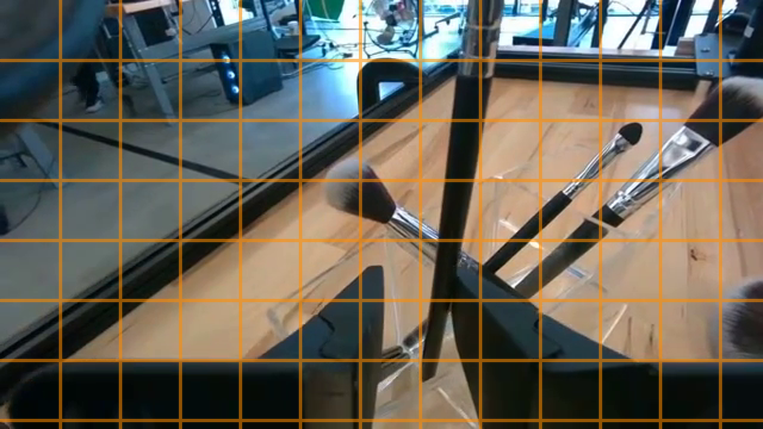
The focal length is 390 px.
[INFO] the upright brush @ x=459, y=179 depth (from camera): 8 cm
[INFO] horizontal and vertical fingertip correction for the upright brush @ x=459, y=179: 1 cm right, then 4 cm up
